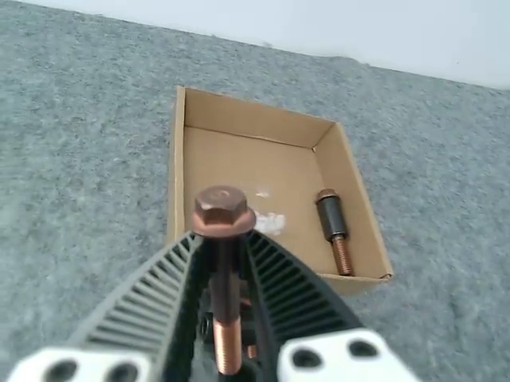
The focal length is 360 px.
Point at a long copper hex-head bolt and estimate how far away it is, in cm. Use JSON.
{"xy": [328, 202], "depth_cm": 32.5}
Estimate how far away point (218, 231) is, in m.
0.111
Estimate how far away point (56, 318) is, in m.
0.211
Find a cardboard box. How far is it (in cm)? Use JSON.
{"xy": [273, 153], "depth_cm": 36.5}
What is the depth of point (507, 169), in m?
0.503
